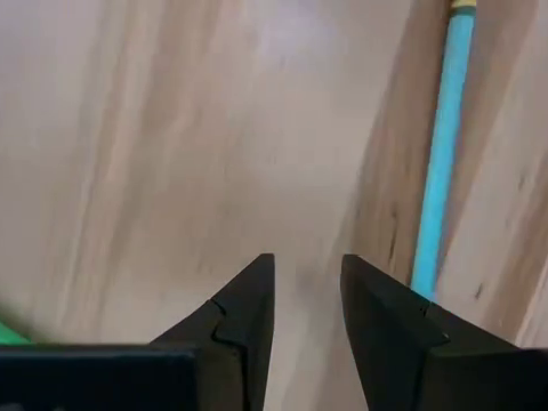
Is pixel (408, 170) in excess of 8.1 cm from the lens?
[1] No [2] Yes
2
what's the real distance pixel (301, 256) to pixel (38, 327)
[1] 8.5 cm [2] 17.6 cm [3] 36.2 cm [4] 4.1 cm
1
Tell me if pixel (301, 256) is beyond 20 cm from the camera.
[1] Yes [2] No
2
